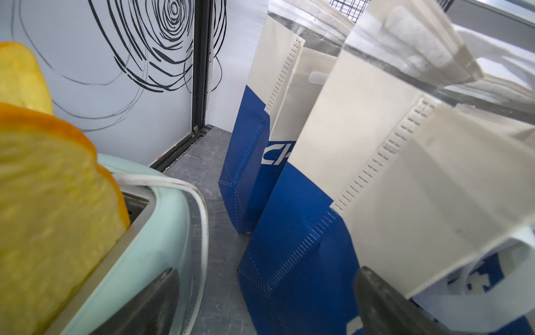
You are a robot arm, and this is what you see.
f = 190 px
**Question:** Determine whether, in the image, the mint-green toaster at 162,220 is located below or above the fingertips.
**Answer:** In the image, the mint-green toaster at 162,220 is above the fingertips.

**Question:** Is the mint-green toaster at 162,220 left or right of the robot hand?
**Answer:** Aligning the TCP with the mint-green toaster at 162,220 requires a shift to the left.

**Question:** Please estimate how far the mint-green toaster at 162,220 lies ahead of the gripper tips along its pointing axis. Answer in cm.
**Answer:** The forward distance from the fingertips along the tool axis to the mint-green toaster at 162,220 is 3.4 cm.

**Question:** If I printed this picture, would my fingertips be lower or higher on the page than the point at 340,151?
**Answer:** In the picture, the fingertips appear lower than the point at 340,151.

